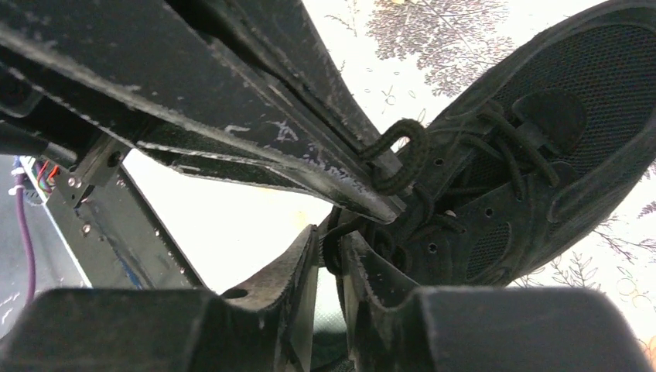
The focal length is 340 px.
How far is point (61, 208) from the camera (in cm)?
40.2
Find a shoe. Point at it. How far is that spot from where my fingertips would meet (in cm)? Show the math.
Where the fingertips would meet: pixel (329, 231), depth ≈ 14.9 cm
Shoe: pixel (543, 153), depth ≈ 14.6 cm
Forward = object depth - fingertip depth = 14.6 - 14.9 = -0.3 cm
Right of the fingertips ≈ 9.4 cm
Down from the fingertips ≈ -3.4 cm
Distance = √(forward² + right² + down²) = √((-0.3)² + 9.4² + (-3.4)²) = 10.0 cm
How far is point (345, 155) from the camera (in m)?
0.087
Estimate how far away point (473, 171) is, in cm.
15.2
